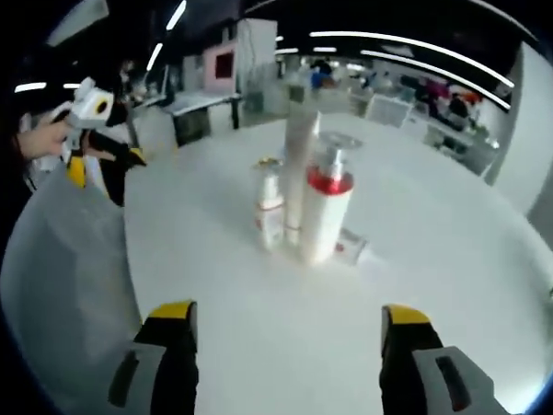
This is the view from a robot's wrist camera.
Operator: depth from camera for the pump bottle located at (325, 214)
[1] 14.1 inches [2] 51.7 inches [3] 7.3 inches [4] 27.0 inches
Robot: [3] 7.3 inches
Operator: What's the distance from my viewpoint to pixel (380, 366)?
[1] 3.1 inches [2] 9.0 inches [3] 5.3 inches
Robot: [3] 5.3 inches
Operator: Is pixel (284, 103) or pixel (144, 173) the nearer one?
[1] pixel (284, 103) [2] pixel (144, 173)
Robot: [2] pixel (144, 173)
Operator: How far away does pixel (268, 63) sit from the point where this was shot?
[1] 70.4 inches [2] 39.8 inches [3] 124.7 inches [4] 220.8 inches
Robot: [3] 124.7 inches
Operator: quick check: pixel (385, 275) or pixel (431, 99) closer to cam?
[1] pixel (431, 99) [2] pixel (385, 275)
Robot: [2] pixel (385, 275)
